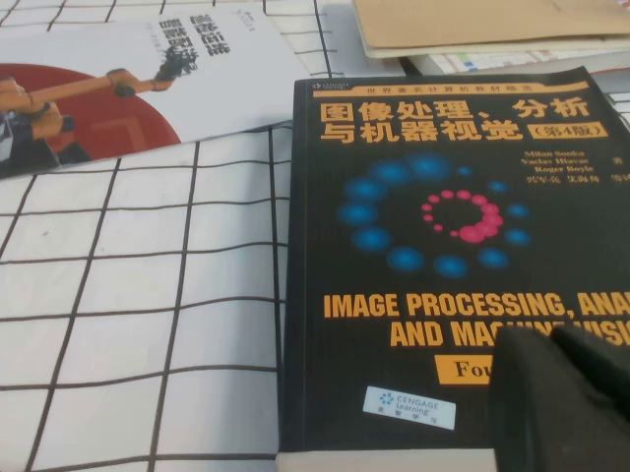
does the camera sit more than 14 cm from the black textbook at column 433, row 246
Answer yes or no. Yes
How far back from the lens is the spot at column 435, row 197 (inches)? 11.7 in
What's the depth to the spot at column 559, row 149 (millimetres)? 323 mm
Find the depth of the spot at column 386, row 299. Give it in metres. 0.246 m
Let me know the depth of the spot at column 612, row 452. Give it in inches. 2.6 in
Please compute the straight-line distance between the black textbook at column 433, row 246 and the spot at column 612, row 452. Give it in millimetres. 204 mm
